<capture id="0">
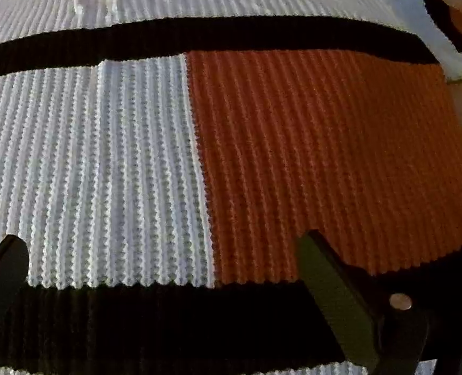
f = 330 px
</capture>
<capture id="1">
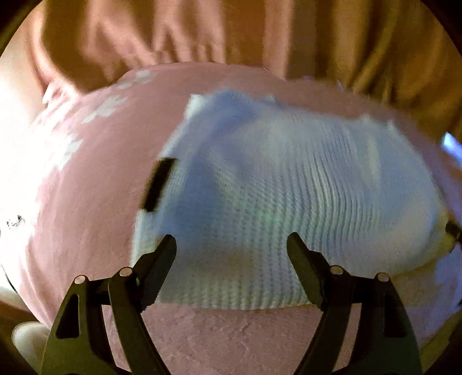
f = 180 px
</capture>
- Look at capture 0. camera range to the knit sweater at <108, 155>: 17.6 centimetres
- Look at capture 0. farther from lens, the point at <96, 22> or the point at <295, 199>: The point at <96, 22>
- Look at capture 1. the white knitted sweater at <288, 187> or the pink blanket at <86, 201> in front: The white knitted sweater
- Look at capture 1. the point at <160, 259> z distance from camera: 8.5 centimetres
